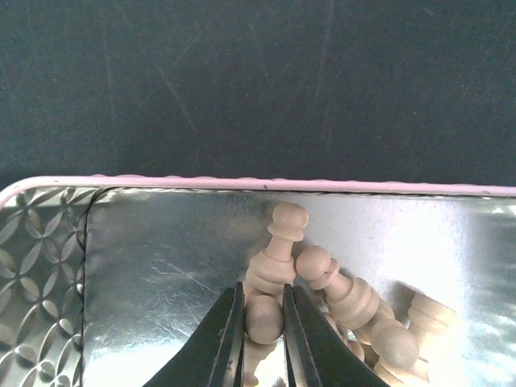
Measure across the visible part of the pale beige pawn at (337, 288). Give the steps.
Real span ≈ 3.0 cm
Edge pixels: (301, 252), (369, 320)
Span in the image = √((369 - 301)² + (320 - 252)²) = 96 px
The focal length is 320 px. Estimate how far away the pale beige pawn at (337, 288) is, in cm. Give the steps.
Depth = focal length × real span / span in the image = 320 × 3.0 / 96 = 10.0 cm
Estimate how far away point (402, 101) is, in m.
0.12
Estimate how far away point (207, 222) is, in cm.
11.3
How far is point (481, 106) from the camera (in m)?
0.12
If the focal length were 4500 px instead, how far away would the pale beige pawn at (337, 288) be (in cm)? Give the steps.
Depth = focal length × real span / span in the image = 4500 × 3.0 / 96 = 140.6 cm
